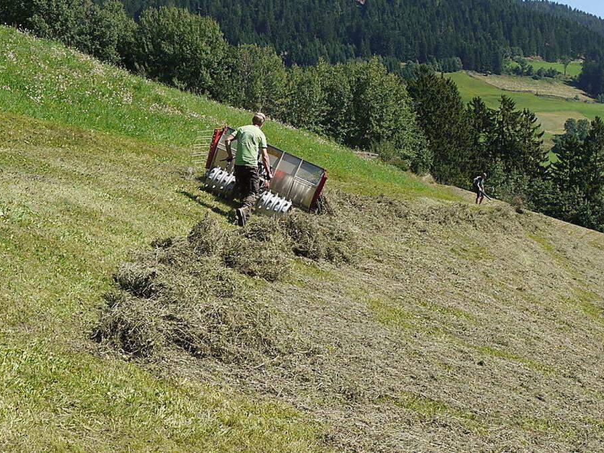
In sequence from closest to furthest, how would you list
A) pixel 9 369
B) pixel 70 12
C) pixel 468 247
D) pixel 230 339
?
pixel 9 369, pixel 230 339, pixel 468 247, pixel 70 12

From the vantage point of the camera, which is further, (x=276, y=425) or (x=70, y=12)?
(x=70, y=12)

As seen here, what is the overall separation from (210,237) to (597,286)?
17.4m

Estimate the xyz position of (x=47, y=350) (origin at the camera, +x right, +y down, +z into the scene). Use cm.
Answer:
(-317, 155, 807)

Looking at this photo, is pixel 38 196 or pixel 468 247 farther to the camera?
pixel 468 247

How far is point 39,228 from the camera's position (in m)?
11.9

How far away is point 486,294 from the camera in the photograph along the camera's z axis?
17.3 metres

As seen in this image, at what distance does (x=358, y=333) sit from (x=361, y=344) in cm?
47

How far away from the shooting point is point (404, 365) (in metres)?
10.8

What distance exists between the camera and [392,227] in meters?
21.3

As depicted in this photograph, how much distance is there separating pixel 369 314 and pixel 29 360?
7000 mm

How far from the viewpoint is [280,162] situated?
1875 centimetres

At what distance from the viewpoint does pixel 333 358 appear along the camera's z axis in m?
10.3

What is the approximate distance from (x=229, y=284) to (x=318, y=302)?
2479 millimetres

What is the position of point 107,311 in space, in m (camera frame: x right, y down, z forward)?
(-2.90, 1.27, 9.59)

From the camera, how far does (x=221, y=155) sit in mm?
19547

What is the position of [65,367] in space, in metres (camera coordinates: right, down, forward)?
(-2.86, 1.70, 7.79)

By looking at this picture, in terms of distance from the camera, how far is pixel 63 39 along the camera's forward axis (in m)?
71.2

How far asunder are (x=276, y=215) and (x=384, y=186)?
19050 millimetres

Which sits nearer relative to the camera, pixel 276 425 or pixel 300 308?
pixel 276 425

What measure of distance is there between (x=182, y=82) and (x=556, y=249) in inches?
2092

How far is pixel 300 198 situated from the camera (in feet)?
61.7

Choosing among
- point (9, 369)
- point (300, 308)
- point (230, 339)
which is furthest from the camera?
point (300, 308)
